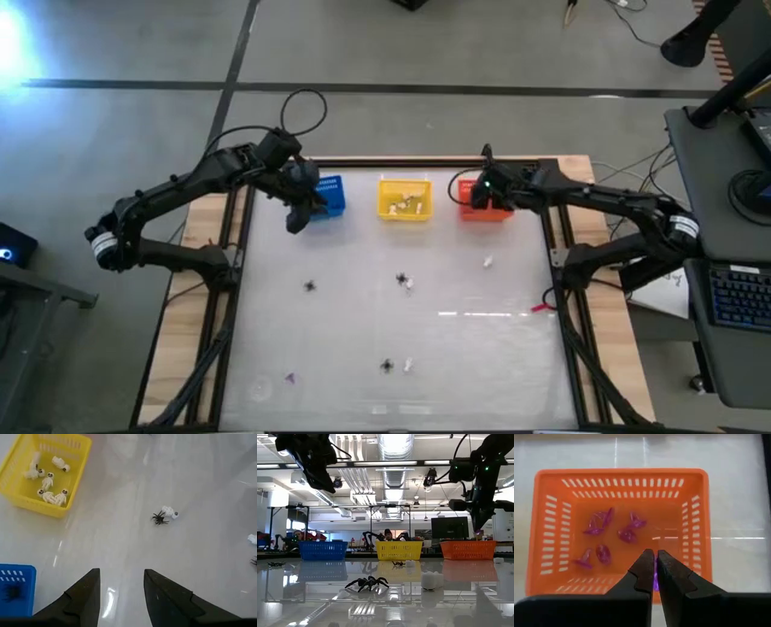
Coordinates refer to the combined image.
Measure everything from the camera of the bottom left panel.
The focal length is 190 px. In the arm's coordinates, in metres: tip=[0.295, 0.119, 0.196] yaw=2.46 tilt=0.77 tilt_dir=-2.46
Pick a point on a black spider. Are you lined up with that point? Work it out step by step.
Black spider: pixel (13, 592)
Going straight down, the gripper lands at: (88, 606)
Gap right in the picture ≈ -0.108 m
Gap up in the picture ≈ 0.017 m
Picture right, in the arm's axes = (cos(yaw), sin(yaw)) = (cos(2.46), sin(2.46)) = (-0.777, 0.630)
Picture up, in the arm's axes = (-sin(yaw), cos(yaw)) = (-0.630, -0.777)
Move = gap right × picture right + gap up × picture up = -0.108 × (-0.777, 0.630) + 0.017 × (-0.630, -0.777) = (0.073, -0.081) m
Goal = tip + move = (0.295, 0.119) + (0.073, -0.081) = (0.368, 0.038) m
Length of the move = √(0.073² + (-0.081)²) = 0.109 m
Lined up (within 0.02 m)? 0.109 ≥ 0.02, so no
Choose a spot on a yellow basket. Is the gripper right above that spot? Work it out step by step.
Yellow basket: pixel (12, 486)
Going straight down, the gripper lands at: (88, 606)
Gap right in the picture ≈ -0.132 m
Gap up in the picture ≈ 0.180 m
Picture right, in the arm's axes = (cos(yaw), sin(yaw)) = (cos(2.46), sin(2.46)) = (-0.777, 0.630)
Picture up, in the arm's axes = (-sin(yaw), cos(yaw)) = (-0.630, -0.777)
Move = gap right × picture right + gap up × picture up = -0.132 × (-0.777, 0.630) + 0.180 × (-0.630, -0.777) = (-0.011, -0.223) m
Goal = tip + move = (0.295, 0.119) + (-0.011, -0.223) = (0.284, -0.104) m
Length of the move = √((-0.011)² + (-0.223)²) = 0.223 m
Lined up (within 0.02 m)? 0.223 ≥ 0.02, so no
